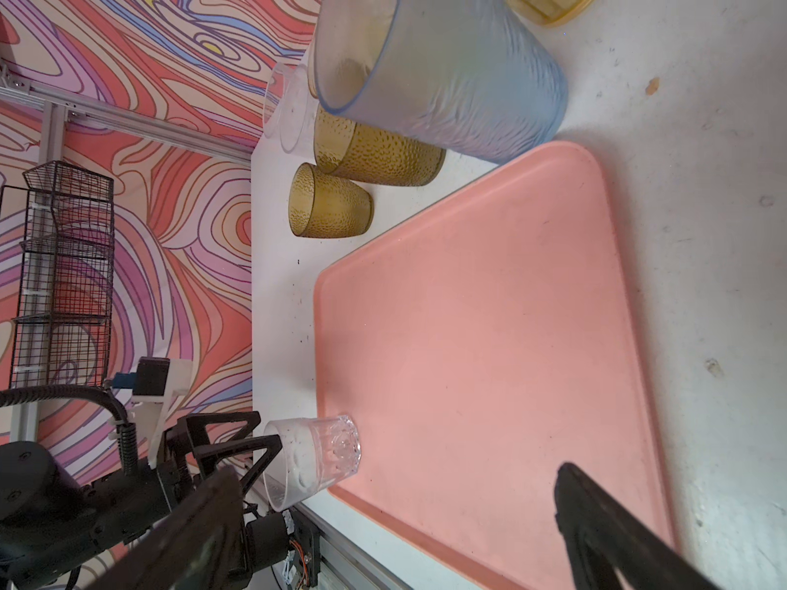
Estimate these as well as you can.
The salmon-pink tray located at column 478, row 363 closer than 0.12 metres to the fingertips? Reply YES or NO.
NO
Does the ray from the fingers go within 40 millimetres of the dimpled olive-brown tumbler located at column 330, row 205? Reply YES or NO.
NO
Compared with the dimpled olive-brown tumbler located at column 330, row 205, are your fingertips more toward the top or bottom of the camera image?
bottom
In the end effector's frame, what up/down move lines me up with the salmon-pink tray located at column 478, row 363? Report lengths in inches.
2.8 inches down
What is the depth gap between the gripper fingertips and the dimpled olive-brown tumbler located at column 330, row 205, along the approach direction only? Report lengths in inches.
11.1 inches
